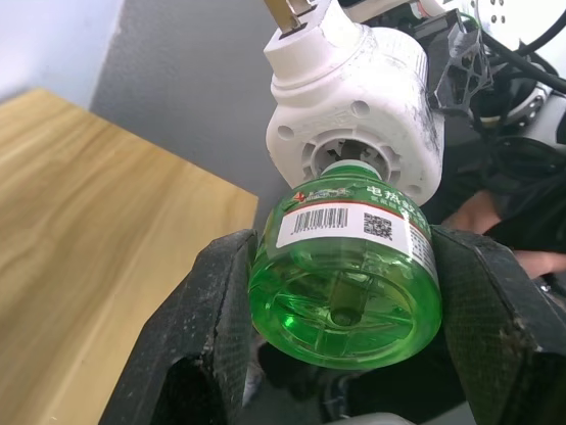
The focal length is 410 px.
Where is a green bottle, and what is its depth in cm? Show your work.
Pixel: (345, 291)
Endpoints: (250, 281), (432, 252)
Size in pixels = √((432 − 250)² + (281 − 252)²) = 184 px
Actual size ≈ 3.9 cm
Depth = focal length × actual size ÷ size in pixels = 410 × 3.9 ÷ 184 = 8.7 cm
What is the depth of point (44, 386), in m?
0.266
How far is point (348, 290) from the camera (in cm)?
8.4
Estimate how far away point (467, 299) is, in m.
0.076
